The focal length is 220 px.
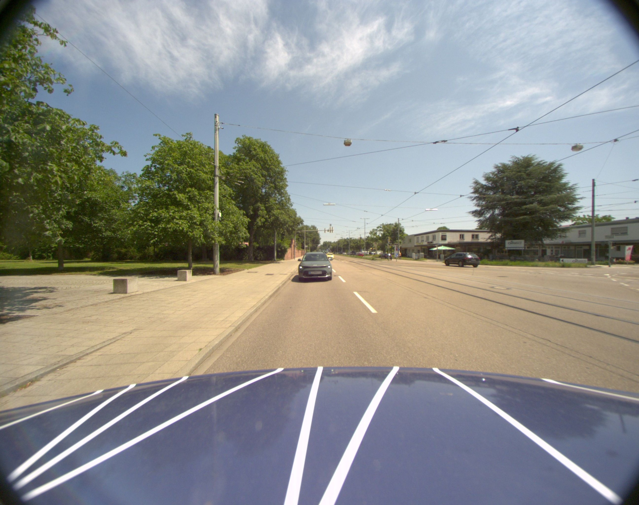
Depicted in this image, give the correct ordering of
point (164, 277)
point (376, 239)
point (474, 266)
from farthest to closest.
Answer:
point (376, 239) > point (474, 266) > point (164, 277)

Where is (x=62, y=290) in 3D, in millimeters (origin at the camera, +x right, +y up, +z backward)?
(-9760, -1344, -8461)

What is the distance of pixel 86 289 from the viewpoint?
8.83m

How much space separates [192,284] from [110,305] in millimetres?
4274

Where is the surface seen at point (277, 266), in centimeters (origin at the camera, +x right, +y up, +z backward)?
(-429, -116, -2218)

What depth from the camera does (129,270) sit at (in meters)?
17.0

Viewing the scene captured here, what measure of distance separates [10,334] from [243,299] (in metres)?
4.74

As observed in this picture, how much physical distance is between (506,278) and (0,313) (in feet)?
67.4

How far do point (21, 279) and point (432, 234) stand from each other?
62416 mm

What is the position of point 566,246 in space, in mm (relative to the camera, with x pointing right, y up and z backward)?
(50212, 1679, -45896)

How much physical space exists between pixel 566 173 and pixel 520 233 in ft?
40.6

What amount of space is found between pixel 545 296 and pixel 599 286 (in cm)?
573

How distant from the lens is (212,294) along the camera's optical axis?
329 inches

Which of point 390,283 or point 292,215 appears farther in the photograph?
point 292,215

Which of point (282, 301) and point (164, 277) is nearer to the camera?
point (282, 301)

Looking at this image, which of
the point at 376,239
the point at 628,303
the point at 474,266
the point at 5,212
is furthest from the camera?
the point at 376,239

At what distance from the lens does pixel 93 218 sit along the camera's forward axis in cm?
1520

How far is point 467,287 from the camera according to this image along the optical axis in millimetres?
9997

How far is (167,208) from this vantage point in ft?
45.4

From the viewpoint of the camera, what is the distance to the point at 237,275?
48.6 ft

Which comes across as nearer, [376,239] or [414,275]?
[414,275]

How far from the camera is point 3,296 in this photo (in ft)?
24.3

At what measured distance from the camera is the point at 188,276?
36.0ft
